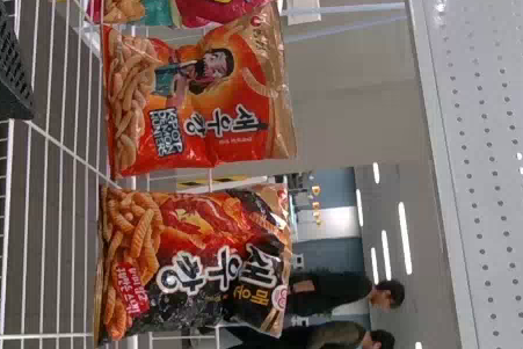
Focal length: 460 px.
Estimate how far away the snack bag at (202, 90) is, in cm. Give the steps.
Actual span ≈ 19.3 cm
Opposite edges: (106, 102), (285, 80)
Span in pixels = √((285 - 106)² + (102 - 80)²) = 180 px
Distance from the camera = focal length × actual span / span in pixels = 460 × 19.3 / 180 = 49.3 cm
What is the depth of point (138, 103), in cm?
48.1
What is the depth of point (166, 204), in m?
0.451
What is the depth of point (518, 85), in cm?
47.8
